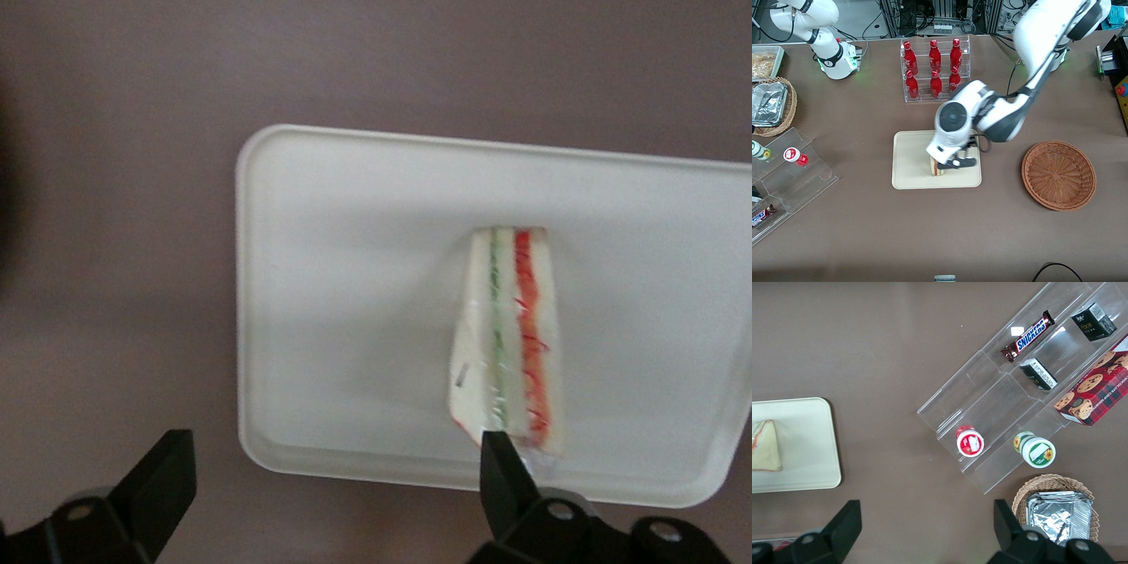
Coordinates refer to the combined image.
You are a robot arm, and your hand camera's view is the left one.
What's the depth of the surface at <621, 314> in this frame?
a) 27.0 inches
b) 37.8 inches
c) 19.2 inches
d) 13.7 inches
d)
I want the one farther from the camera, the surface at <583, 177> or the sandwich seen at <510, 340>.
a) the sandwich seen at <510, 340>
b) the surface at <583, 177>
b)
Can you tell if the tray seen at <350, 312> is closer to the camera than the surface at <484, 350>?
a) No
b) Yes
a)
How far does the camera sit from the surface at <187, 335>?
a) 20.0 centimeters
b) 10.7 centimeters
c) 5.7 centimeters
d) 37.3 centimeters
d)
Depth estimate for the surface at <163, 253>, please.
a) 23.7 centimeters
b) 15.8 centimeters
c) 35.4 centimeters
c)
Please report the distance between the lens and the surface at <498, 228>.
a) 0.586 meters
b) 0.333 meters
b)
